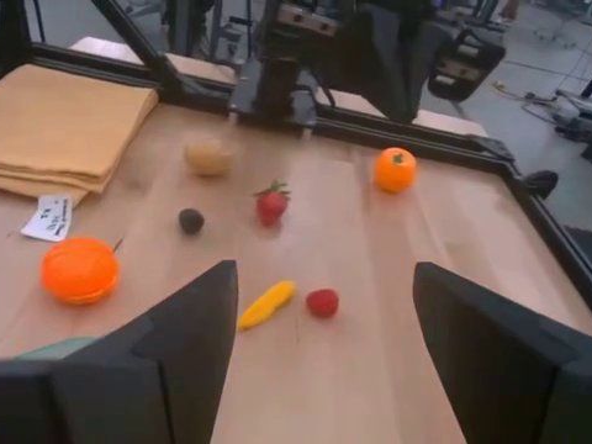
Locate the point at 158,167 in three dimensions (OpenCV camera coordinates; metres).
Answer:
(-0.155, -0.062, 0.441)

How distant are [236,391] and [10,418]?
0.850ft

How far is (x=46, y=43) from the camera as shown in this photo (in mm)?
531

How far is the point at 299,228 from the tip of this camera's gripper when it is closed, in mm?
309

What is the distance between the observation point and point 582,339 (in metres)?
0.066

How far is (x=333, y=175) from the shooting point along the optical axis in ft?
1.681

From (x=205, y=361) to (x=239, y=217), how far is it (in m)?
0.333

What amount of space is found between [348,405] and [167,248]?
200 mm

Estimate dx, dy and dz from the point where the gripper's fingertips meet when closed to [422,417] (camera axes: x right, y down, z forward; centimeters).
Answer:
(8.5, 12.4, 18.1)

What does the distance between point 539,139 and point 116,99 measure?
3496 millimetres

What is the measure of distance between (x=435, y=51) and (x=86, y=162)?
328mm

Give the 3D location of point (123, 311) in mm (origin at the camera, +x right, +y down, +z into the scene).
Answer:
(-131, 68, 298)

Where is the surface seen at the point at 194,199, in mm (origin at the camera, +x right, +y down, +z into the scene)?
(-107, -24, 414)

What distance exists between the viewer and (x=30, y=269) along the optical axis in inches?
11.99

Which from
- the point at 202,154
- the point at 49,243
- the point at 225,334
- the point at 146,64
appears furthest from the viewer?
the point at 146,64

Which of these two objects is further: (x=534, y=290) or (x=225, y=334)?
(x=534, y=290)

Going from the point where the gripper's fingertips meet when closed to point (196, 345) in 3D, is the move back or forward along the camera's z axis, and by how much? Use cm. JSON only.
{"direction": "back", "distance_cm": 3.2}

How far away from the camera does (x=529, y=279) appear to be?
0.444 m

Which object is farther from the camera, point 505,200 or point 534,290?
point 505,200

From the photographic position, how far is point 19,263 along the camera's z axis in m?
0.306

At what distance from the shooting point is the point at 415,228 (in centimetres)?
46.6

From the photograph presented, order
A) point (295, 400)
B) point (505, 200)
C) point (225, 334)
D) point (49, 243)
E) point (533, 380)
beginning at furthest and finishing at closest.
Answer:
point (505, 200) > point (49, 243) > point (295, 400) > point (225, 334) > point (533, 380)

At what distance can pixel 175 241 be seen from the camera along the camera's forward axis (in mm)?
364

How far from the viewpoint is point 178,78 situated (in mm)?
539

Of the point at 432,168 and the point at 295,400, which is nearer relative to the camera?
the point at 295,400

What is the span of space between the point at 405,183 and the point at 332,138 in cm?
14.1

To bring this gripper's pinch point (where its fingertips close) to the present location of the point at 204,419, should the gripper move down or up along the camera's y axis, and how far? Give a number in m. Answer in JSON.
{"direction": "down", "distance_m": 0.024}
